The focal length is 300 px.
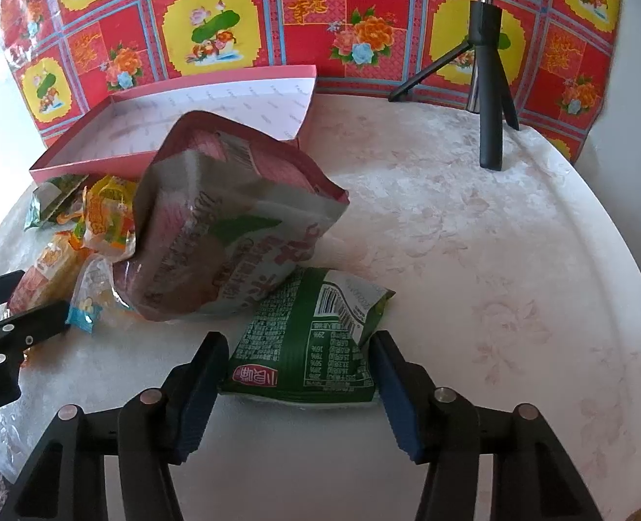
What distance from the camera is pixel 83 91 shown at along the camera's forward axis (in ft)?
0.881

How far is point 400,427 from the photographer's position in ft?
0.253

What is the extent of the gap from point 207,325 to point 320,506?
9.4 cm

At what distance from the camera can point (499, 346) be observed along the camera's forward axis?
124mm

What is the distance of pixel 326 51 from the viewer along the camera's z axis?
0.261 metres

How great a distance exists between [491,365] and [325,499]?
0.093 m

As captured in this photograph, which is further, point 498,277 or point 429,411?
point 498,277

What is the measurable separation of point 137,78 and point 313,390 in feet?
1.292

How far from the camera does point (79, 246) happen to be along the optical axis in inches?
4.51

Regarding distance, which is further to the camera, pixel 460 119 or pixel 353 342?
pixel 460 119

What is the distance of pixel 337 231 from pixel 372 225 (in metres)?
0.021

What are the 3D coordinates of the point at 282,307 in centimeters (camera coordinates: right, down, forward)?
(-1.5, 1.8, 11.5)

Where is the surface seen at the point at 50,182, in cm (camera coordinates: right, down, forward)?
(-21.2, -6.2, 15.8)

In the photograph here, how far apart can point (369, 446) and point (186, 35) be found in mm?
387

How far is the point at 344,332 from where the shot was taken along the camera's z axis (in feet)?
0.366

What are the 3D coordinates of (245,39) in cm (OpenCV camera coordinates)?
(-7.5, -23.6, 24.9)

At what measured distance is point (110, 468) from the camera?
0.082 metres

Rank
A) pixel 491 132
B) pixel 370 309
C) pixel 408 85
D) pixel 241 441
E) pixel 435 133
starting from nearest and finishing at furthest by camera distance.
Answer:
pixel 241 441, pixel 370 309, pixel 491 132, pixel 435 133, pixel 408 85

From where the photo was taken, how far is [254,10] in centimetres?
22.2

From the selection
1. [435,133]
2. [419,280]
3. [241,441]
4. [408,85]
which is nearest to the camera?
[241,441]

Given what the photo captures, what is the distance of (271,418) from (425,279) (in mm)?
99

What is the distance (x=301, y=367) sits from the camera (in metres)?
0.101

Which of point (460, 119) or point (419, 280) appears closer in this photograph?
point (419, 280)
